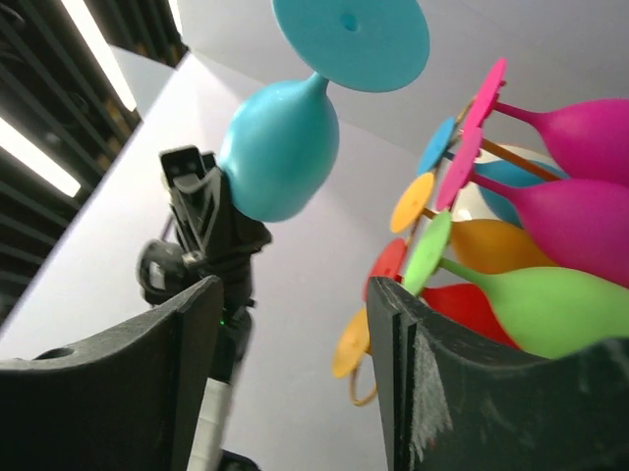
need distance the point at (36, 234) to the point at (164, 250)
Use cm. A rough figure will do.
Close to 257 cm.
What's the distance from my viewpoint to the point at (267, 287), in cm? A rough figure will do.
About 89 cm from the camera.
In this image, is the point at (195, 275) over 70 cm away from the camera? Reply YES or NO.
NO
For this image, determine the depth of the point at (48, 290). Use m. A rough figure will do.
0.83 m or so.
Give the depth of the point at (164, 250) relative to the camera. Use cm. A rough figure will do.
It's 41 cm away.
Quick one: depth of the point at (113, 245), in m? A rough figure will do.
I'd say 0.86 m.
